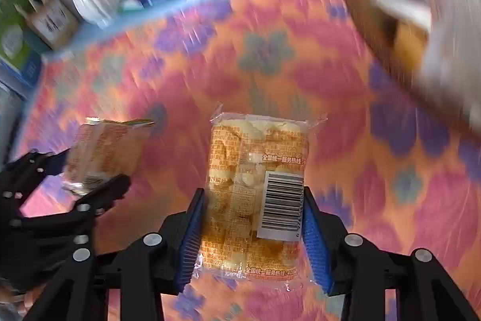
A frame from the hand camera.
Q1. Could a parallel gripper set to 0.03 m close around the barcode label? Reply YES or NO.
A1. YES.

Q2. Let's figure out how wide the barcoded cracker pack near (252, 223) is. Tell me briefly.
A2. Somewhere near 0.044 m.

